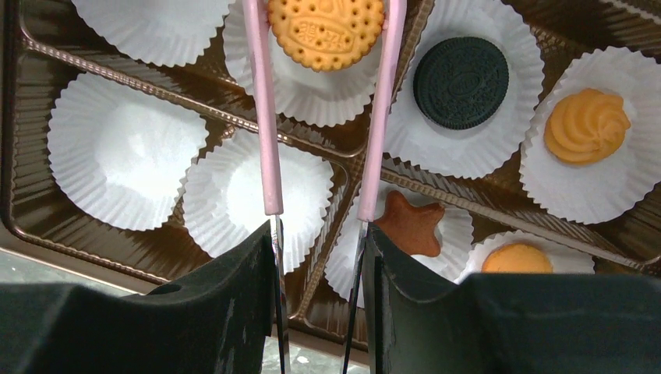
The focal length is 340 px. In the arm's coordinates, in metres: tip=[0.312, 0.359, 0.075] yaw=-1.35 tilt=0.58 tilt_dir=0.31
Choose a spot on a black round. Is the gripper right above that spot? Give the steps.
Black round: pixel (462, 77)
Where the gripper would land: (328, 209)
Gap right in the image ≈ 0.067 m
Gap up in the image ≈ 0.064 m
Image right, in the arm's axes = (cos(yaw), sin(yaw)) = (cos(-1.35), sin(-1.35)) = (0.219, -0.976)
Image up, in the arm's axes = (-sin(yaw), cos(yaw)) = (0.976, 0.219)
Move = gap right * image right + gap up * image up = 0.067 * (0.219, -0.976) + 0.064 * (0.976, 0.219) = (0.077, -0.051) m
Target = tip + move = (0.312, 0.359) + (0.077, -0.051) = (0.389, 0.308) m
Distance to move = sqrt(0.077^2 + (-0.051)^2) = 0.092 m
Lined up (within 0.02 m)? 0.092 >= 0.02, so no
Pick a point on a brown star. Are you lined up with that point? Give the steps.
Brown star: pixel (407, 222)
Where the gripper would land: (328, 209)
Gap right in the image ≈ 0.044 m
Gap up in the image ≈ -0.018 m
Image right, in the arm's axes = (cos(yaw), sin(yaw)) = (cos(-1.35), sin(-1.35)) = (0.219, -0.976)
Image up, in the arm's axes = (-sin(yaw), cos(yaw)) = (0.976, 0.219)
Move = gap right * image right + gap up * image up = 0.044 * (0.219, -0.976) + (-0.018) * (0.976, 0.219) = (-0.008, -0.047) m
Target = tip + move = (0.312, 0.359) + (-0.008, -0.047) = (0.304, 0.312) m
Distance to move = sqrt((-0.008)^2 + (-0.047)^2) = 0.048 m
Lined up (within 0.02 m)? 0.048 >= 0.02, so no
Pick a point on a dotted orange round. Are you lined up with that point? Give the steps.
Dotted orange round: pixel (326, 30)
Where the gripper would land: (328, 209)
Gap right in the image ≈ 0.001 m
Gap up in the image ≈ 0.083 m
Image right, in the arm's axes = (cos(yaw), sin(yaw)) = (cos(-1.35), sin(-1.35)) = (0.219, -0.976)
Image up, in the arm's axes = (-sin(yaw), cos(yaw)) = (0.976, 0.219)
Move = gap right * image right + gap up * image up = 0.001 * (0.219, -0.976) + 0.083 * (0.976, 0.219) = (0.081, 0.017) m
Target = tip + move = (0.312, 0.359) + (0.081, 0.017) = (0.393, 0.376) m
Distance to move = sqrt(0.081^2 + 0.017^2) = 0.083 m
Lined up (within 0.02 m)? 0.083 >= 0.02, so no
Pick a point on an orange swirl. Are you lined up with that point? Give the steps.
Orange swirl: pixel (588, 124)
Where the gripper would land: (328, 209)
Gap right in the image ≈ 0.133 m
Gap up in the image ≈ 0.041 m
Image right, in the arm's axes = (cos(yaw), sin(yaw)) = (cos(-1.35), sin(-1.35)) = (0.219, -0.976)
Image up, in the arm's axes = (-sin(yaw), cos(yaw)) = (0.976, 0.219)
Move = gap right * image right + gap up * image up = 0.133 * (0.219, -0.976) + 0.041 * (0.976, 0.219) = (0.069, -0.121) m
Target = tip + move = (0.312, 0.359) + (0.069, -0.121) = (0.381, 0.238) m
Distance to move = sqrt(0.069^2 + (-0.121)^2) = 0.139 m
Lined up (within 0.02 m)? 0.139 >= 0.02, so no
